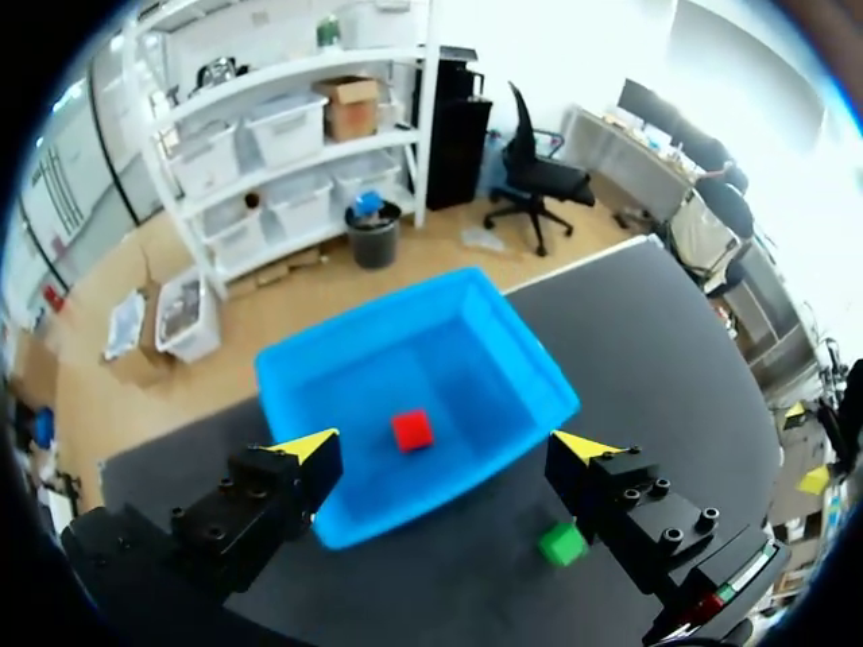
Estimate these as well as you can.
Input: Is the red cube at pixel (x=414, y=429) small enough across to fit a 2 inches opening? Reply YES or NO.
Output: YES
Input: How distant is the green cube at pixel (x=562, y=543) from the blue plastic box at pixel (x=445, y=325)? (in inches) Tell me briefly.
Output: Roughly 10.2 inches.
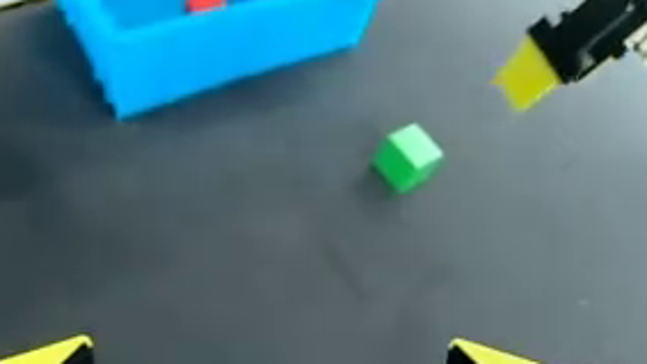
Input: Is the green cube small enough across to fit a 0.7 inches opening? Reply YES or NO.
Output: NO
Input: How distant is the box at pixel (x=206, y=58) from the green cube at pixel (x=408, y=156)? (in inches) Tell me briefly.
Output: Roughly 5.8 inches.
